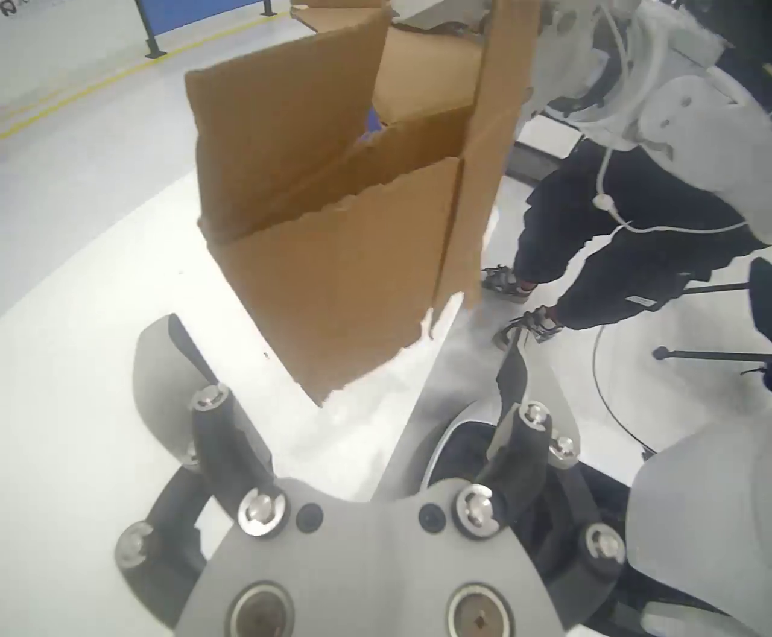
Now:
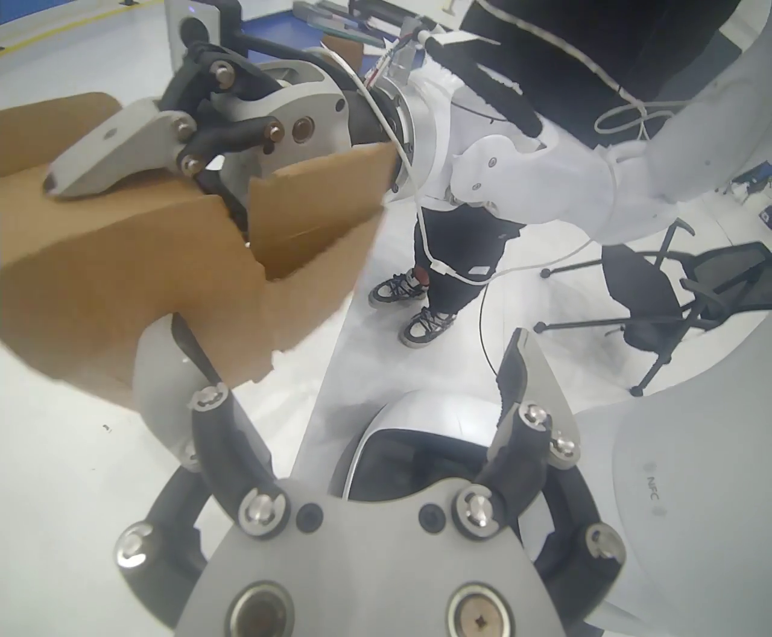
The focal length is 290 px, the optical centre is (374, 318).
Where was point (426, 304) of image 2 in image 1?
[529, 309]
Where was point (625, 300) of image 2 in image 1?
[770, 333]
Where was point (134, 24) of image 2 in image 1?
[273, 33]
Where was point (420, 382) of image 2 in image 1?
hidden
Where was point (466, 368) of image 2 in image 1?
[565, 383]
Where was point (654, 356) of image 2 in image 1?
out of view
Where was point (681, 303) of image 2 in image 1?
out of view
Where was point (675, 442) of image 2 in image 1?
out of view
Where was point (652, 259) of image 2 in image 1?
out of view
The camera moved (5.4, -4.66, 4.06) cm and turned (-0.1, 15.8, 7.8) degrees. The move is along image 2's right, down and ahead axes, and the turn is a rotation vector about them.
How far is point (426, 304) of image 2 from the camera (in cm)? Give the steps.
Match in image 1: (529, 309)
Lens distortion: small
Without the rotation = (529, 309) rotated by (0.1, -15.8, -7.8) degrees = (435, 296)
Disparity in x = 435 - 426 = 9 px, too small to triangulate
Estimated depth ~ 137.4 cm
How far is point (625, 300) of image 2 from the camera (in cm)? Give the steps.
Match in image 1: (770, 333)
Lens distortion: too large to triangulate
Estimated depth ~ 126.2 cm
